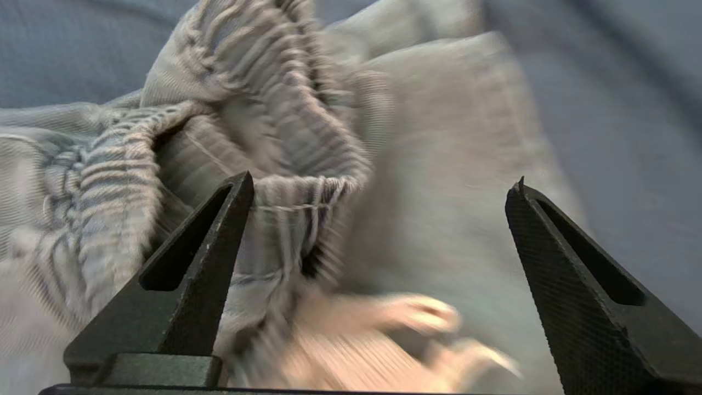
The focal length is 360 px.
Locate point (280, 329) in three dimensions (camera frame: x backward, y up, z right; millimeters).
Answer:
(-165, -59, -33)

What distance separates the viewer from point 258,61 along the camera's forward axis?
0.567ft

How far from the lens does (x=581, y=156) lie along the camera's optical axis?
250 millimetres

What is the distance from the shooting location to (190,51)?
176 mm

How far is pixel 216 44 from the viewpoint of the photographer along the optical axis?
172mm

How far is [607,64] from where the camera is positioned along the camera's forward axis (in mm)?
264

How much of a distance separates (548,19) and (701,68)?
117mm

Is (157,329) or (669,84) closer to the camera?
(157,329)

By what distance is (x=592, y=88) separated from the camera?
0.259m

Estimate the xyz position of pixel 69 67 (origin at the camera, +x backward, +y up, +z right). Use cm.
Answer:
(-24.4, 9.4, -19.4)

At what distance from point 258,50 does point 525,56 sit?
0.201 metres

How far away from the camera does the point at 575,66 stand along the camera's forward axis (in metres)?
0.263

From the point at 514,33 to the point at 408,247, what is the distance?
19.3 cm

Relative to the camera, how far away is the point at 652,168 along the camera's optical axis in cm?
25.6

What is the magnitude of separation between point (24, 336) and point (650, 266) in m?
0.382

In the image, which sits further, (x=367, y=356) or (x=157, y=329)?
(x=367, y=356)

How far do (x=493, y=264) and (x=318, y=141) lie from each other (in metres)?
0.114

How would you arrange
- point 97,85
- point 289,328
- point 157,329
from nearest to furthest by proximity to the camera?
1. point 157,329
2. point 289,328
3. point 97,85

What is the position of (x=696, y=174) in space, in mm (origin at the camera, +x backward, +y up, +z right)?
(-257, 21, 252)

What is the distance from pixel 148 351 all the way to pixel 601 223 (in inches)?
11.14

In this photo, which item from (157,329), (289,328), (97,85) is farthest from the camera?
(97,85)

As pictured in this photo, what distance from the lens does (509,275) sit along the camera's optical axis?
190mm

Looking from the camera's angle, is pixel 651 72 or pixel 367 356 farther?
pixel 651 72
